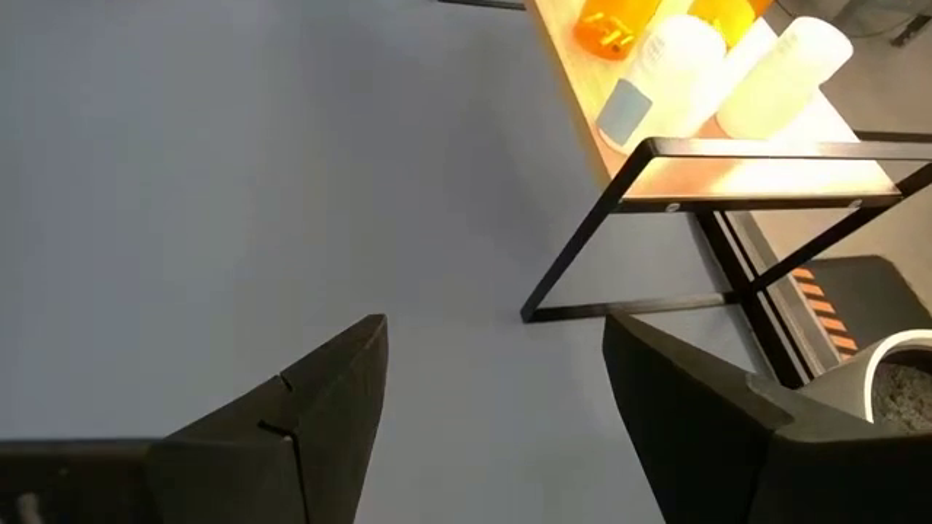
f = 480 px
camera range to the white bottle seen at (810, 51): 22.9 cm.
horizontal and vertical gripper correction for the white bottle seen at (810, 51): Right 16.0 cm, then up 7.0 cm.
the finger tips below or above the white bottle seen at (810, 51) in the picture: Below.
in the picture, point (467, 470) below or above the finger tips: Below.
